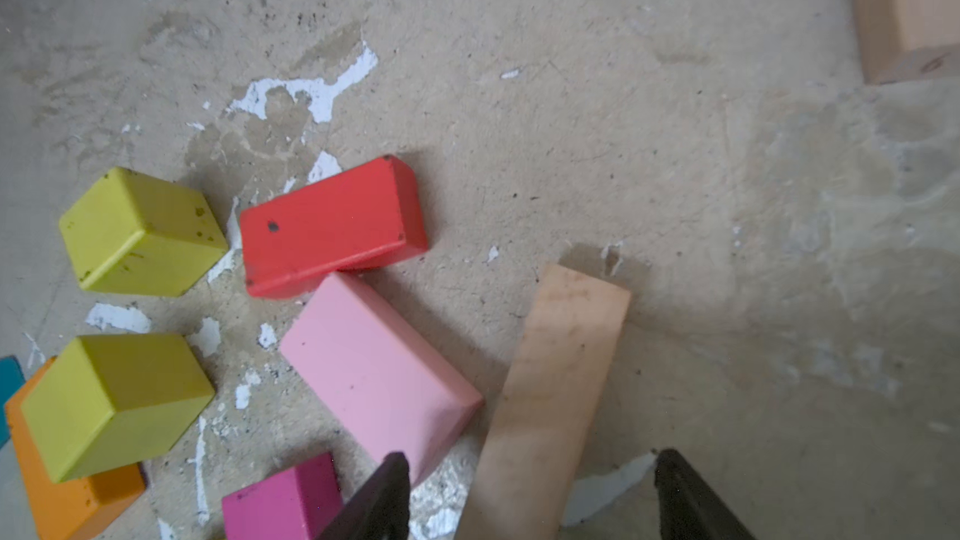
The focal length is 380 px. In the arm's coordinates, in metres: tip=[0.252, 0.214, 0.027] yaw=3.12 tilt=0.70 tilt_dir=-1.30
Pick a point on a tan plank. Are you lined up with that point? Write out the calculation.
Tan plank: pixel (546, 415)
Spot straight below the gripper: (530, 468)
Offset right in the picture ≈ 0.005 m
Offset up in the picture ≈ 0.012 m
Picture right, in the arm's axes = (cos(yaw), sin(yaw)) = (cos(3.12), sin(3.12)) = (-1.000, 0.022)
Picture up, in the arm's axes = (-sin(yaw), cos(yaw)) = (-0.022, -1.000)
Move = offset right · picture right + offset up · picture up = 0.005 · (-1.000, 0.022) + 0.012 · (-0.022, -1.000) = (-0.005, -0.012) m
Goal = tip + move = (0.252, 0.214) + (-0.005, -0.012) = (0.247, 0.202) m
Distance to move = √((-0.005)² + (-0.012)²) = 0.013 m
Lined up (within 0.02 m)? 0.013 < 0.02, so yes
